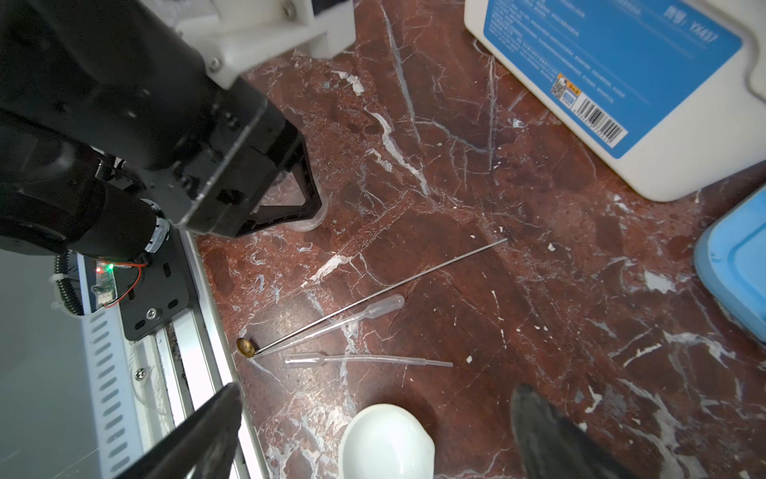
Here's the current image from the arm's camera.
Along the image's vertical axis, the thin rod at [385, 290] is displaced from the round white dish at [385, 443] in this direction: up.
The sideways direction that takes the gripper away from the round white dish at [385, 443] is left.
Compared with the thin rod at [385, 290], the jaws are further to the left in the image.
